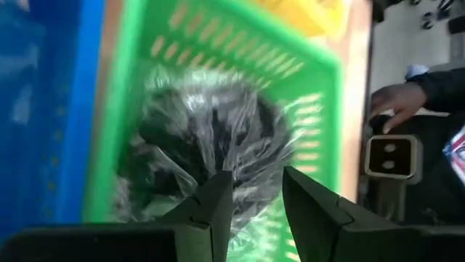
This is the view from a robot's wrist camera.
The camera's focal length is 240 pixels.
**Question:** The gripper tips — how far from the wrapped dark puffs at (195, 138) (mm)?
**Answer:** About 32 millimeters straight-line.

